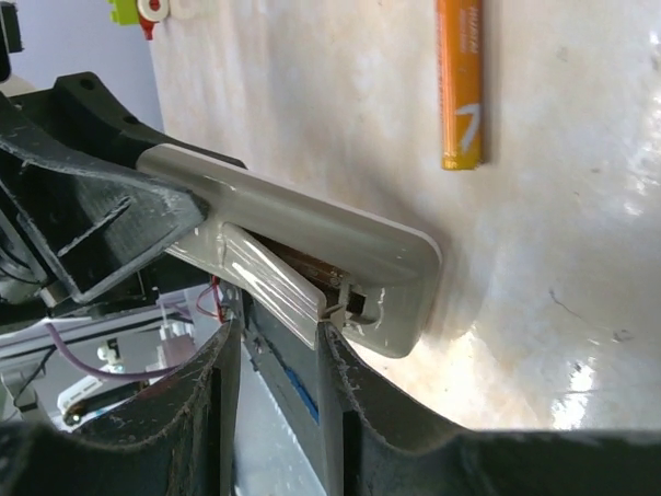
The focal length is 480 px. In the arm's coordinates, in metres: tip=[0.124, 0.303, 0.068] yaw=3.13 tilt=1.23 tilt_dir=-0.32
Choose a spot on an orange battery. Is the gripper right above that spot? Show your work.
Orange battery: pixel (457, 41)
Where the gripper would land: (380, 305)
Gap right in the picture ≈ 0.004 m
Gap up in the picture ≈ 0.082 m
Picture right, in the arm's axes = (cos(yaw), sin(yaw)) = (cos(3.13), sin(3.13)) = (-1.000, 0.012)
Picture up, in the arm's axes = (-sin(yaw), cos(yaw)) = (-0.012, -1.000)
Move = gap right × picture right + gap up × picture up = 0.004 × (-1.000, 0.012) + 0.082 × (-0.012, -1.000) = (-0.005, -0.082) m
New position = tip + move = (0.124, 0.303) + (-0.005, -0.082) = (0.119, 0.221) m
Distance to move = √((-0.005)² + (-0.082)²) = 0.082 m
Lined up (within 0.02 m)? 0.082 ≥ 0.02, so no
